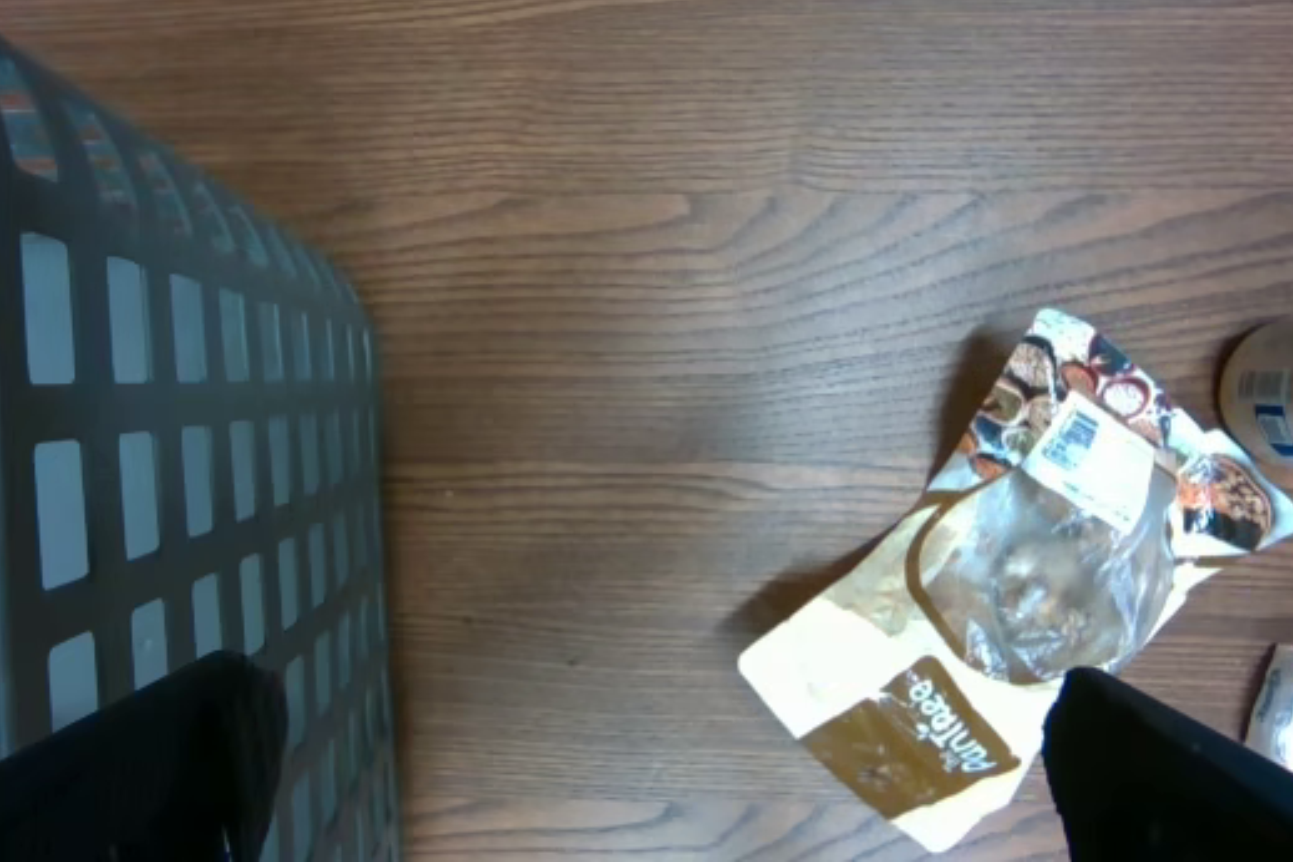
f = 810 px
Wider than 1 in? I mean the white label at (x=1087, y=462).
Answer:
yes
